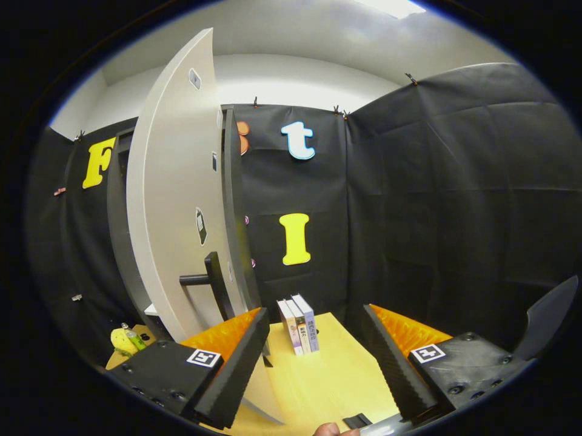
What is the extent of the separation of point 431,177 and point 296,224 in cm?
68.4

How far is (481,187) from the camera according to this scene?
0.443 meters

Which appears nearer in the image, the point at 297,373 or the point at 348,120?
the point at 297,373

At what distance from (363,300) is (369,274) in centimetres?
20.4

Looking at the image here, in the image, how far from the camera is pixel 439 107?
520mm

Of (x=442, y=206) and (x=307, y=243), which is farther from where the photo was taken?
(x=307, y=243)

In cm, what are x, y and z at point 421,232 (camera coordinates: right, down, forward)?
(54.8, 6.5, 71.3)

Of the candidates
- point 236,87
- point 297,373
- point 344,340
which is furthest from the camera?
point 236,87

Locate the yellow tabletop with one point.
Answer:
[328,375]

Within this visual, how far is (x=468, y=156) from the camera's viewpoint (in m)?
0.470

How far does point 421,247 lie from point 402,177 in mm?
371

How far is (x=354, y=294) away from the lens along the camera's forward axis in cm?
106.1

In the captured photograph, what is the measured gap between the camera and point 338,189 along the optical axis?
3.437 ft

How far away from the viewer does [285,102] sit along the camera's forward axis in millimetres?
958

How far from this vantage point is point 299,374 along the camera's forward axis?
17.50 inches

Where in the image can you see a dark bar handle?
(213, 281)

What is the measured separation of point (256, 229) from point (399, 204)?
68.8cm

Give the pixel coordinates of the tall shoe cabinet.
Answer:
(119, 230)

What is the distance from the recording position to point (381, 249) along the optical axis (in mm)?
947

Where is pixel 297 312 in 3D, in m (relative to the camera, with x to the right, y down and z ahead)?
(0.014, 0.331, 0.543)
